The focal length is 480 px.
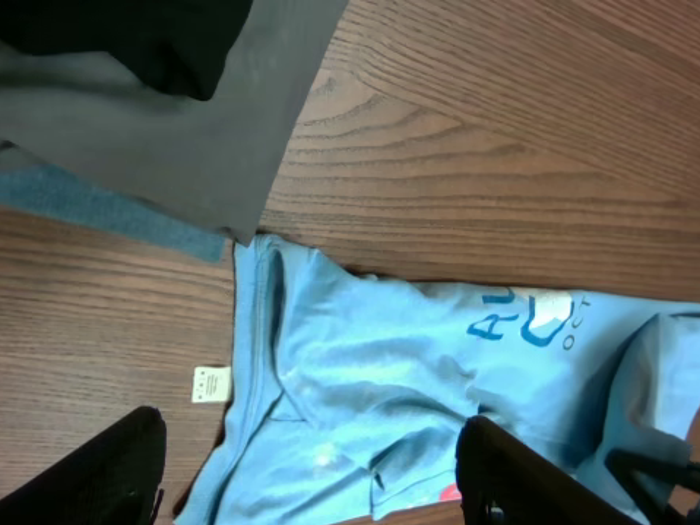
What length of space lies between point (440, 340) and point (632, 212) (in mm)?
195

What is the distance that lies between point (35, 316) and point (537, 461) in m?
0.261

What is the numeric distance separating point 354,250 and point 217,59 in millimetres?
169

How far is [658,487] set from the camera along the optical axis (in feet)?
1.200

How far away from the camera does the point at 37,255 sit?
234mm

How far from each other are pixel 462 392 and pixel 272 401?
0.461 feet

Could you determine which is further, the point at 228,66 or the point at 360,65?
the point at 360,65

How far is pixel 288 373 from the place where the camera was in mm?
305

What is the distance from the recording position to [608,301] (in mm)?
415

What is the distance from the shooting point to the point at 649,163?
1.262ft

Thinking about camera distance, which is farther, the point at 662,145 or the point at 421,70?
the point at 662,145

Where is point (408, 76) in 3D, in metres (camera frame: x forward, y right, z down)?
(0.283, 0.034, -0.110)

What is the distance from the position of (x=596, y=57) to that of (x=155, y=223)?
0.307m

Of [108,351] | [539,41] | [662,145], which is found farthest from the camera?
[662,145]

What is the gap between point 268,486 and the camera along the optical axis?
1.097 ft

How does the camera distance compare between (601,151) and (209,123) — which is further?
(601,151)

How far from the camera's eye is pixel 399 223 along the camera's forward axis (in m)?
0.314

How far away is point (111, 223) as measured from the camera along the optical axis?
223 millimetres

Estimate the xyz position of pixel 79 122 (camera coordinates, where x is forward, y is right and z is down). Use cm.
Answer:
(16.3, -9.7, -5.1)

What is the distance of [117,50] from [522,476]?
162 mm

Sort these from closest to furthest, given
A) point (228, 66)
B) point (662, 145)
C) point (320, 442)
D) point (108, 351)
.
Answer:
point (228, 66) < point (108, 351) < point (320, 442) < point (662, 145)

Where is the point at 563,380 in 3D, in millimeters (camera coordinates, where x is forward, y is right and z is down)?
(418, 182, 101)

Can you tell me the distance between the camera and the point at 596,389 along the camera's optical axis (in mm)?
445
